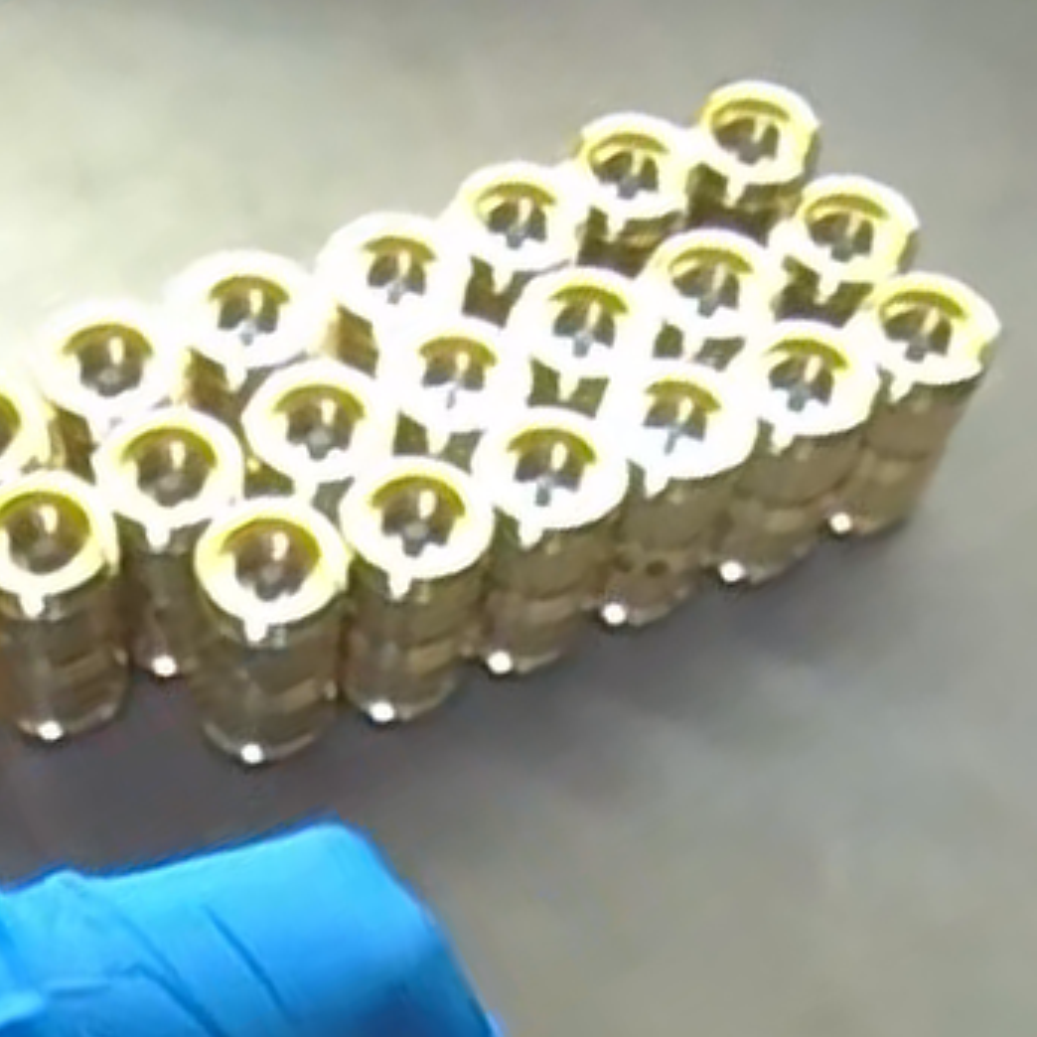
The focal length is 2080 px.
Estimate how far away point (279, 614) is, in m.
0.454
